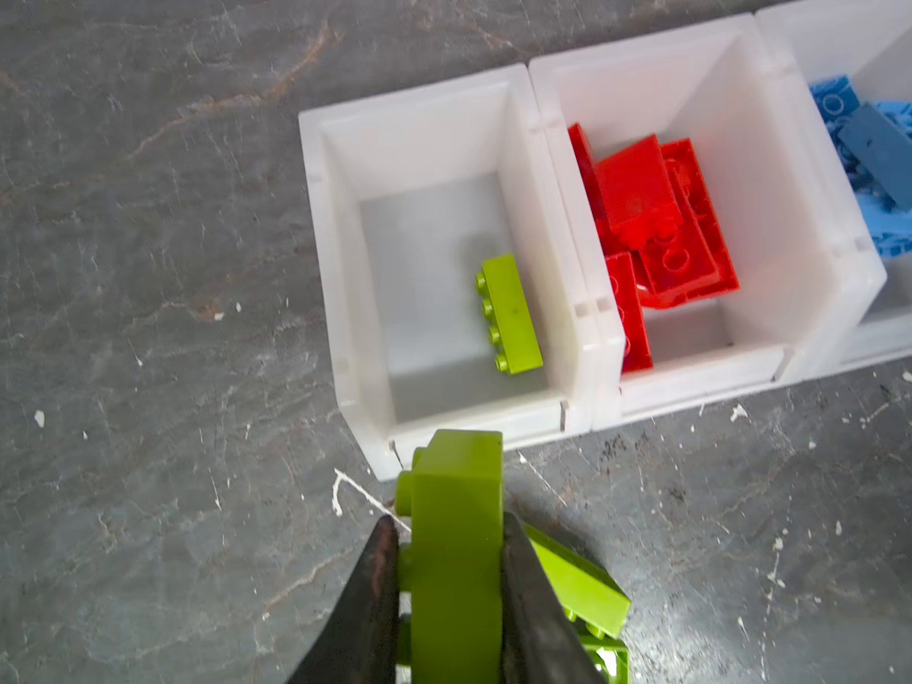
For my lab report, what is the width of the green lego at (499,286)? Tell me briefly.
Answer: Something like 2.4 centimetres.
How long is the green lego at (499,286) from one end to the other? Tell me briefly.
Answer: Somewhere around 6.4 centimetres.
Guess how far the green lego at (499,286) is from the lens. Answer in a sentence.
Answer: It's roughly 22.4 centimetres from the lens.
